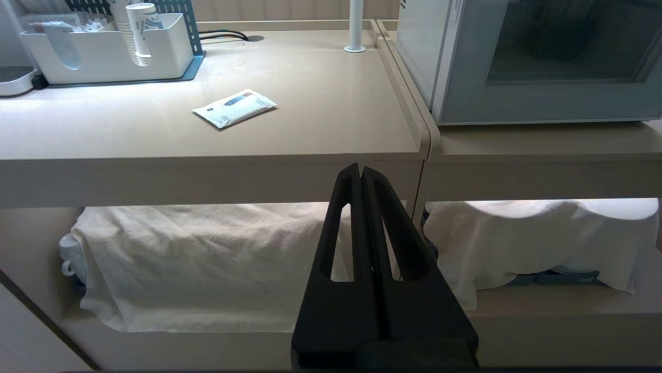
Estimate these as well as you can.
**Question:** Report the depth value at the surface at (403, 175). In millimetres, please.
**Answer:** 563 mm

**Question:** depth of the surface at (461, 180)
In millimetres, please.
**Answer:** 564 mm

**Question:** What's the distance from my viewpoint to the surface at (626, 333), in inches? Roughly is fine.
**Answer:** 36 in

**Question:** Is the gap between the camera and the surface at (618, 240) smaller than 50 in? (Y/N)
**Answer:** Y

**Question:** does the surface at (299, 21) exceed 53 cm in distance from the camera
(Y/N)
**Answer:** Y

